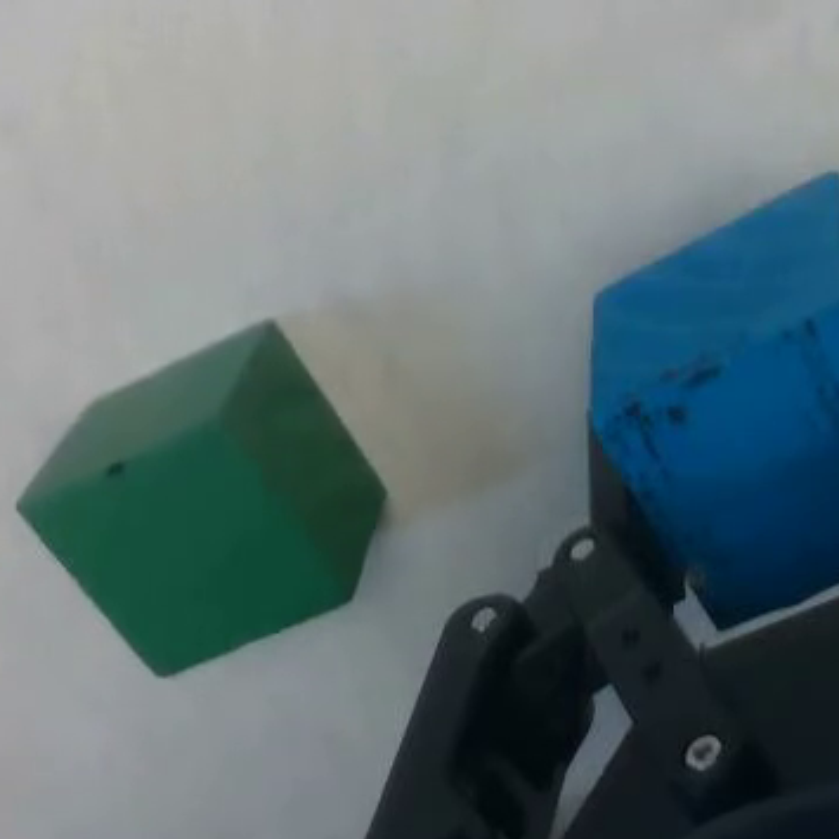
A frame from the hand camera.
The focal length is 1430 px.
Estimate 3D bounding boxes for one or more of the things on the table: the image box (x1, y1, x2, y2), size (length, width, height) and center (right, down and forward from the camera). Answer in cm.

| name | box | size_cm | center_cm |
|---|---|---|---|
| green cube | [19, 324, 385, 674] | [5.0, 5.0, 5.1] | [-4.3, 1.5, 32.5] |

